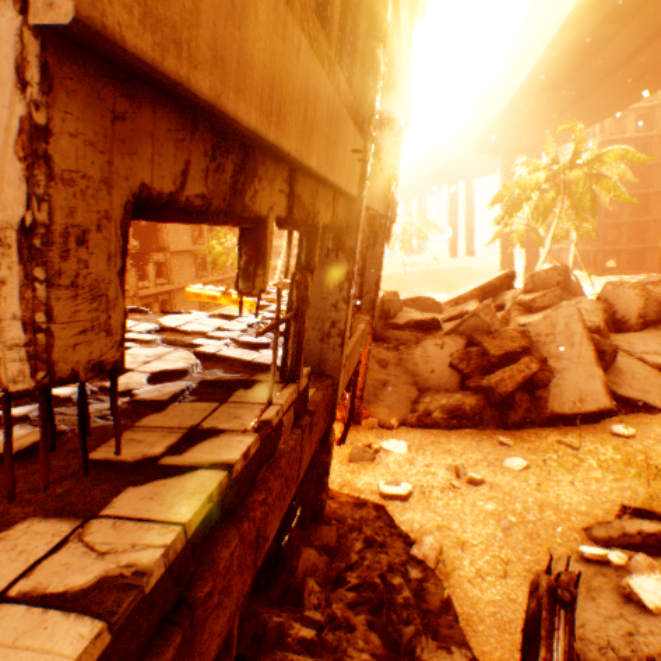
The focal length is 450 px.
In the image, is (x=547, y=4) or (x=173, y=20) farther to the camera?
(x=547, y=4)

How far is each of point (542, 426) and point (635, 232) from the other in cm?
5825

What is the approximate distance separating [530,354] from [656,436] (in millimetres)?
3120

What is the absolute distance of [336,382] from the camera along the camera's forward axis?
6.09m

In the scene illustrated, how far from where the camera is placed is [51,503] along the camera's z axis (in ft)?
8.35

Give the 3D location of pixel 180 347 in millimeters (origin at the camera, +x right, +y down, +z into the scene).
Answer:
(-2357, 255, 6866)

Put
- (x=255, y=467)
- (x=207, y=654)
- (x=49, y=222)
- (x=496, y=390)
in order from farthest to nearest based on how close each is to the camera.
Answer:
(x=496, y=390) > (x=255, y=467) > (x=207, y=654) > (x=49, y=222)

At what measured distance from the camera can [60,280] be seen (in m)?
1.14

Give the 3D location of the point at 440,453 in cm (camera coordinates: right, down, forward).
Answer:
(236, 266, 992)

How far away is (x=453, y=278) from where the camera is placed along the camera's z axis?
65.8m

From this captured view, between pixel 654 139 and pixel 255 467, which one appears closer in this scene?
pixel 255 467

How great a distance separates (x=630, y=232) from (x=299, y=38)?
2695 inches

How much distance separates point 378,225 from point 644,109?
58463 millimetres

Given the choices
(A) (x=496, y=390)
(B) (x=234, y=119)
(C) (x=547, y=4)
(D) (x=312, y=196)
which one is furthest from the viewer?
(C) (x=547, y=4)

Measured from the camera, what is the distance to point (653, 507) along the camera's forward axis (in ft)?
25.1

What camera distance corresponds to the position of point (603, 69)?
3111 cm

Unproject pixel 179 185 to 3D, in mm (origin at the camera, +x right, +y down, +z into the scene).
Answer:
(-575, -551, 1651)

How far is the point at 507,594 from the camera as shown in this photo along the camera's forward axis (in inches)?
228

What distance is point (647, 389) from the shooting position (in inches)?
471

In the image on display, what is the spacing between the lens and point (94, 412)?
157 inches

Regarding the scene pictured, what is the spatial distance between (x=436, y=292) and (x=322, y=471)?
191 feet

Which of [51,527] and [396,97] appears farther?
[396,97]

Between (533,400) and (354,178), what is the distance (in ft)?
28.3
